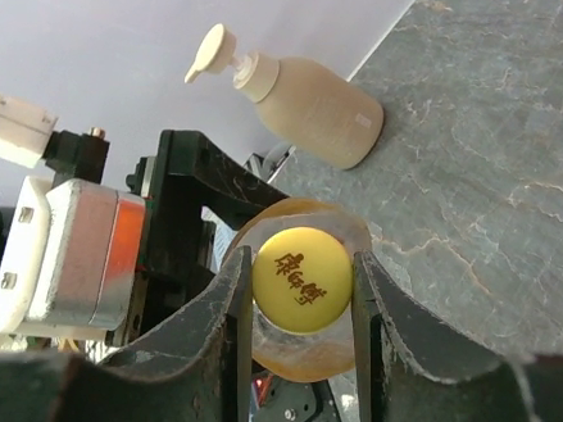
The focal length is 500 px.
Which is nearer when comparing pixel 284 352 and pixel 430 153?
pixel 284 352

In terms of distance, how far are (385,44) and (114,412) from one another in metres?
0.62

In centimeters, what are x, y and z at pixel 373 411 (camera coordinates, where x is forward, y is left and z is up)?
(8.3, -1.5, -3.3)

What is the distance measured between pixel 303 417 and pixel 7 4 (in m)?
0.55

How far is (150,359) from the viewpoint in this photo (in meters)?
0.07

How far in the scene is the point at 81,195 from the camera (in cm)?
14.9

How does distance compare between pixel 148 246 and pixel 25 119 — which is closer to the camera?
pixel 25 119

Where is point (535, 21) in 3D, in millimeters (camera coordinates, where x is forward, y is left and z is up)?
(430, -227, 170)

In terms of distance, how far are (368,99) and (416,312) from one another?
47.1cm

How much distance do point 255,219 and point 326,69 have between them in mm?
342

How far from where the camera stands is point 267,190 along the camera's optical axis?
0.25 metres

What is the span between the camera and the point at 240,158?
774 millimetres

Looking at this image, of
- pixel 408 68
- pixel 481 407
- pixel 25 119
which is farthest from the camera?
pixel 408 68

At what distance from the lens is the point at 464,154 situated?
17.52 inches

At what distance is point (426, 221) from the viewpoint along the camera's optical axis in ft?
1.50

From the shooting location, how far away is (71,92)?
65.3 centimetres

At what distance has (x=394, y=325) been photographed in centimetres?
8.9

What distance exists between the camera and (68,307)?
0.14 m

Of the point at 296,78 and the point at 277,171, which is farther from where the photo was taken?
the point at 277,171

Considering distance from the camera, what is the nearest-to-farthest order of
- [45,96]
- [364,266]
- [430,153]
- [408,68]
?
[364,266] < [430,153] < [408,68] < [45,96]

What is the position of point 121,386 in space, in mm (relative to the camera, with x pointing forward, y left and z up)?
(42, 13, -14)

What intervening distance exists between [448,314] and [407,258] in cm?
7.2

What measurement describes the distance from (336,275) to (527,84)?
0.36m
